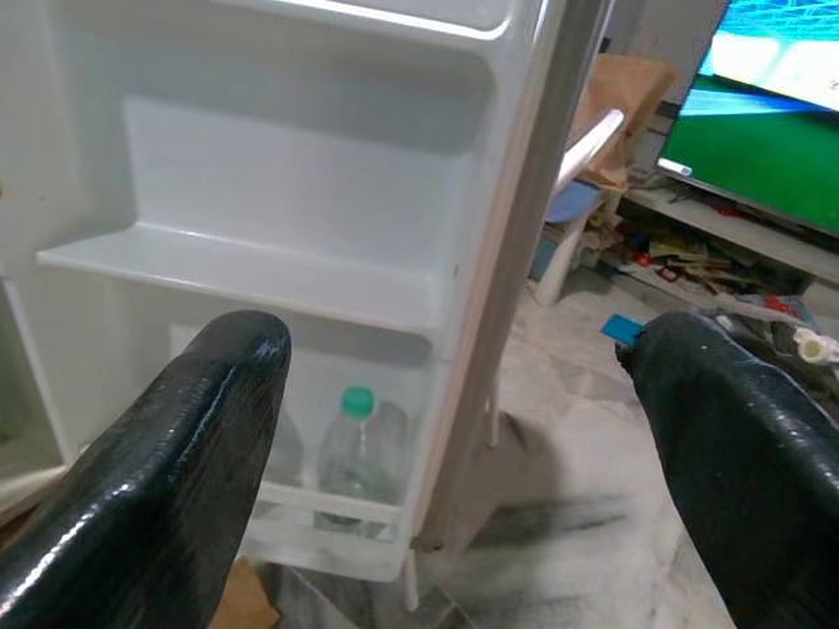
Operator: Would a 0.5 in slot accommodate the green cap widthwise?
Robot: no
